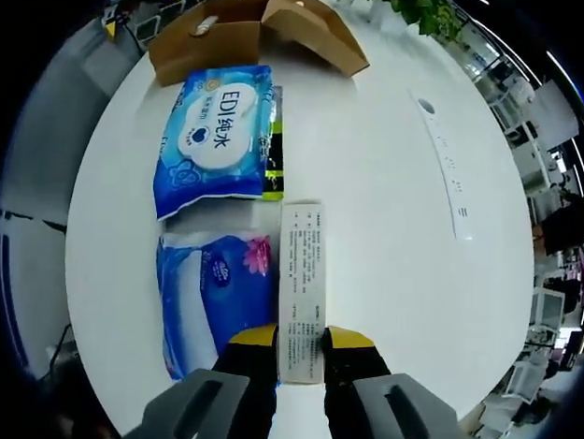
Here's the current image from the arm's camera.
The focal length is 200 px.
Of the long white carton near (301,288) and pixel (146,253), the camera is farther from pixel (146,253).
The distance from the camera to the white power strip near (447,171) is 9 inches.
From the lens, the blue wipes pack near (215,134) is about 6 inches away.
